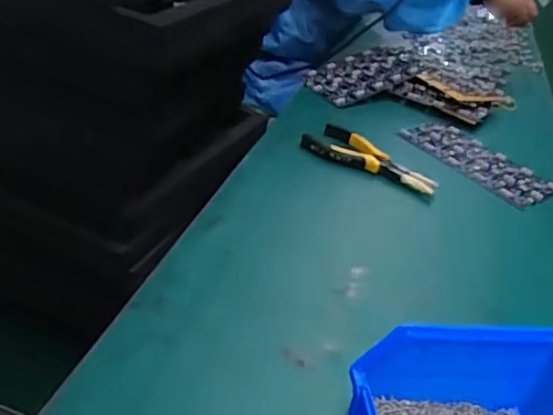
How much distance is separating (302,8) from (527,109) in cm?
41.0

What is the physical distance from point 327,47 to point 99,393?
2.586 feet

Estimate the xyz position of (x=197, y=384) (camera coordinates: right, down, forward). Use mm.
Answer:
(-50, 113, 397)

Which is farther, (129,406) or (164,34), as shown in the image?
(164,34)

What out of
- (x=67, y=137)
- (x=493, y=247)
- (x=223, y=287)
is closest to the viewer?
(x=223, y=287)

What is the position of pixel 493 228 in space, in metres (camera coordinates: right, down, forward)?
(0.231, 0.023, 0.633)

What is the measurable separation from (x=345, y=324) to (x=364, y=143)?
281 millimetres

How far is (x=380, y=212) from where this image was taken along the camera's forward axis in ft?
2.05

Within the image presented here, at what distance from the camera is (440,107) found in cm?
83.9

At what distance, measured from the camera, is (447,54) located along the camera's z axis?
108.0 cm

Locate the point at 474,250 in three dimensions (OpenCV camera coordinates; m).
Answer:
(0.201, 0.043, 0.604)

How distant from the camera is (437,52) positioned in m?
1.08

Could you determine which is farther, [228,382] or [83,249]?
[83,249]

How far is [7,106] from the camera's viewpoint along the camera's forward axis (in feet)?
1.81

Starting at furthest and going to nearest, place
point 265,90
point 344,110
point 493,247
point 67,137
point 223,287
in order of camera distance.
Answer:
point 265,90 > point 344,110 > point 493,247 > point 67,137 > point 223,287

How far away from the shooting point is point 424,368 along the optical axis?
0.39 m

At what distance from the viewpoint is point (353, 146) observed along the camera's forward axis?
0.69 metres

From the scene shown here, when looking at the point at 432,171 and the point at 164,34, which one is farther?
the point at 432,171

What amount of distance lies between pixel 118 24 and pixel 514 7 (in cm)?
76.1

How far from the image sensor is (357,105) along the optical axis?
80.7cm

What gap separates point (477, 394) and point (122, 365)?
0.23 meters

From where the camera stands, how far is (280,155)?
0.68 m

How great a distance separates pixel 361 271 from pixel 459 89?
17.99 inches
